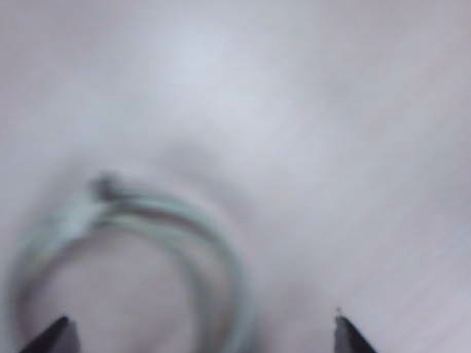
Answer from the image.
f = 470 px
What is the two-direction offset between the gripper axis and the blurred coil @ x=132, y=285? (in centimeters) 3 to the left, 3 down
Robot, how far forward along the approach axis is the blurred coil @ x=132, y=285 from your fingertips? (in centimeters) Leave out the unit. 4
